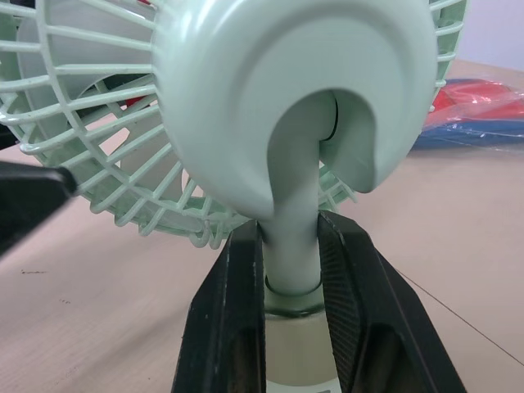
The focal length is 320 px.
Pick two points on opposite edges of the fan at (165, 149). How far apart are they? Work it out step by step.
Real size ≈ 9.1 cm
Endpoints: (21, 149), (408, 149)
Size in pixels = 408 - 21 = 387 px
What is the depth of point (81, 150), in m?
0.081
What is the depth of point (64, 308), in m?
0.249
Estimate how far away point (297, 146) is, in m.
0.069
